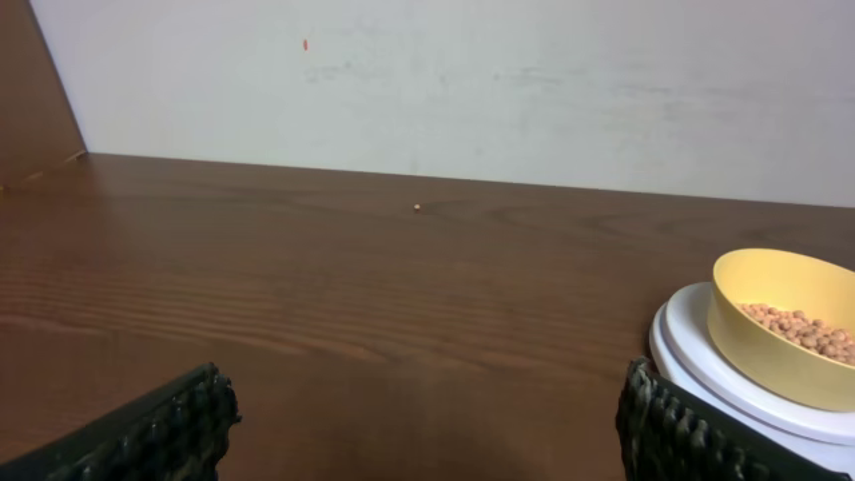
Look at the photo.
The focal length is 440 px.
Before approaching the white scale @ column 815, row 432, the arm must first move 21.9 cm right and 13.3 cm down.
Right now, the pale yellow bowl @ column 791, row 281 is 34.0 cm from the gripper tips.
Along where the gripper points, the separation between its tips and the white scale is 10.2 cm.
